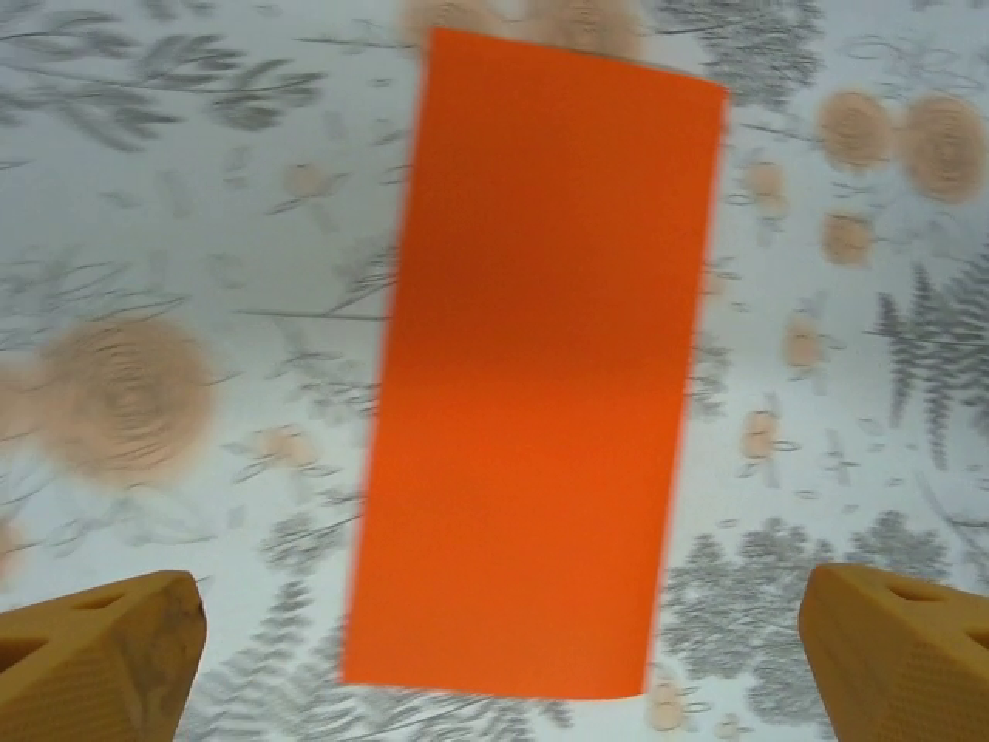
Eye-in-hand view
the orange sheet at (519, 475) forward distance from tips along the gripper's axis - 89 millimetres
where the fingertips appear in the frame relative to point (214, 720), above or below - above
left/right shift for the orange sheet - 7 millimetres to the right
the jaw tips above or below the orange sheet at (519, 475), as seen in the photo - below
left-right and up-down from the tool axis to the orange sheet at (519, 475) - 7 millimetres to the right, 39 millimetres down
